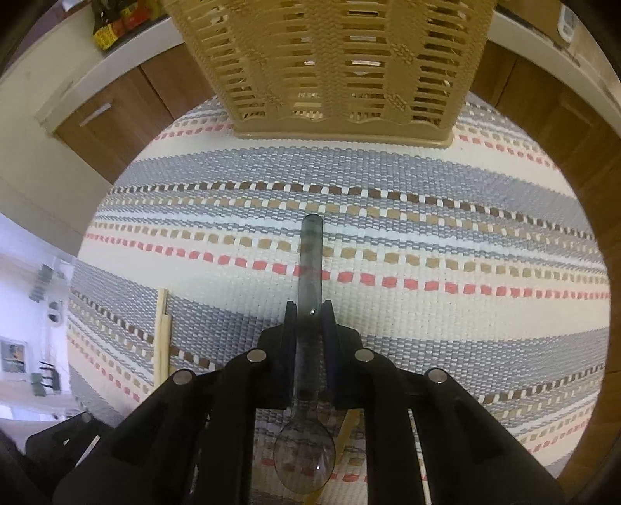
How much distance separates the camera from the point at (240, 287), in centimeters? Reply in plain English. The distance from the camera to the point at (240, 287) is 14.1 centimeters.
How far back from the lens is the point at (118, 214), in centimeters? Reply in plain English. The point at (118, 214) is at a depth of 18.7 centimeters.
Quick check: how far is the point at (433, 318) from the point at (161, 160), in centimeters? Reply in plain English. The distance of the point at (433, 318) from the point at (161, 160) is about 26.7 centimeters.
Is the point at (161, 160) or is the point at (433, 318) the farther one from the camera? Reply in plain English. Comparing the point at (433, 318) and the point at (161, 160), the more distant object is the point at (161, 160).
what is distance between the point at (249, 133) and the point at (118, 214)
I need it in centimeters. Reply in plain English. From the point at (249, 133) to the point at (118, 214) it is 16.0 centimeters.
